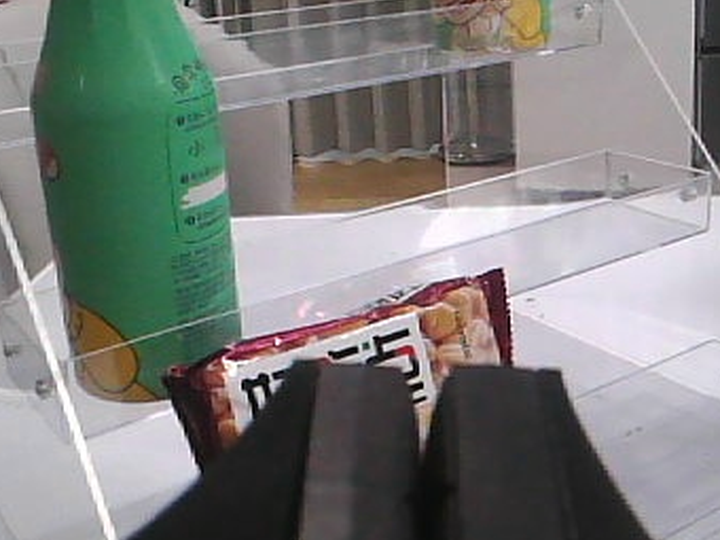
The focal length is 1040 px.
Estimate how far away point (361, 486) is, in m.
0.09
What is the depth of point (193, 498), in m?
0.09
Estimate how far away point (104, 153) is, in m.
0.36
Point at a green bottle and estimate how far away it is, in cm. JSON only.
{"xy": [121, 100], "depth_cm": 35.5}
